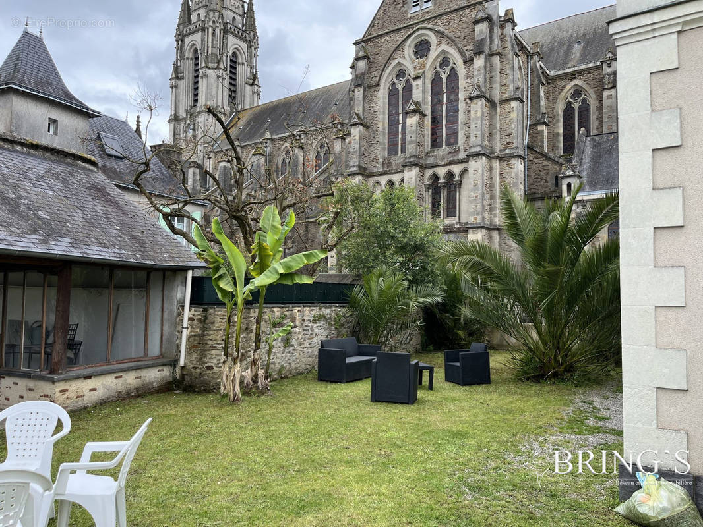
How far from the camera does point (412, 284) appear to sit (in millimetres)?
15969

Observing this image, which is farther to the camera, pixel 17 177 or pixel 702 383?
pixel 17 177

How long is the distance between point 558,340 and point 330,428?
20.2 ft

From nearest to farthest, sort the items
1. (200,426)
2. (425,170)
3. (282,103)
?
1. (200,426)
2. (425,170)
3. (282,103)

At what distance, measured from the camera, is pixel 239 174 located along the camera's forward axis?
1195 cm

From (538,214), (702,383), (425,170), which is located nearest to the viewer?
(702,383)

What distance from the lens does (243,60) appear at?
51.4 metres

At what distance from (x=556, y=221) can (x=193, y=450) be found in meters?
8.18

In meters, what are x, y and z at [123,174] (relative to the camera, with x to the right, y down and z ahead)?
(-10.36, -4.03, 22.38)

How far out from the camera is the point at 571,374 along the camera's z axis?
11.1m

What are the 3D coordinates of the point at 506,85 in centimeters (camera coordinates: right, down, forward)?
(819, -941, 2597)

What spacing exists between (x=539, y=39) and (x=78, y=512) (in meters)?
38.6

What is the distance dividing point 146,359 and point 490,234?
1962 centimetres

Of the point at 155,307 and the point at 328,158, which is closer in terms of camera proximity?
the point at 155,307

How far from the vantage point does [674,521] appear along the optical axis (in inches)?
157

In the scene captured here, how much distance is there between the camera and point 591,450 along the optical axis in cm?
633

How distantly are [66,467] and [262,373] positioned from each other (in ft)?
21.3

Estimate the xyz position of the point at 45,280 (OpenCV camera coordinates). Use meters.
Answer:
(-5.35, 0.31, 8.61)

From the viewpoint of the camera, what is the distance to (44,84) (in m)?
17.7

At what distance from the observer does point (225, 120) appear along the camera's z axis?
46312 mm

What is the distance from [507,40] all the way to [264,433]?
25.4m

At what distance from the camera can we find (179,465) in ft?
19.0
